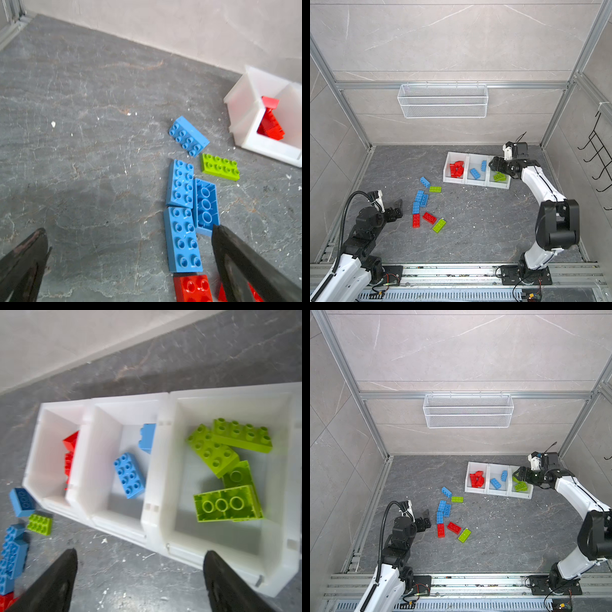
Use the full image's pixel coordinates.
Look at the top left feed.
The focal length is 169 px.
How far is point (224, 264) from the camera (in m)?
0.085
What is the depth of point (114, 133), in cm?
28.5
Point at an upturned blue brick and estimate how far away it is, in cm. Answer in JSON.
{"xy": [205, 206], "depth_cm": 23.5}
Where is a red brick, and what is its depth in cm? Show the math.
Position in the image: (192, 287)
Edges: (175, 289), (209, 288)
Apparent size = sqrt((209 - 175)^2 + (289 - 288)^2) = 34 px
Actual size: about 3.6 cm
Depth = focal length * actual size / apparent size = 169 * 3.6 / 34 = 17.9 cm
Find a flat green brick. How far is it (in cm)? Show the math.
Position in the image: (220, 167)
Edges: (200, 161), (239, 172)
Apparent size = sqrt((239 - 200)^2 + (172 - 161)^2) = 41 px
Actual size: about 6.7 cm
Depth = focal length * actual size / apparent size = 169 * 6.7 / 41 = 27.6 cm
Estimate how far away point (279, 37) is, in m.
0.477
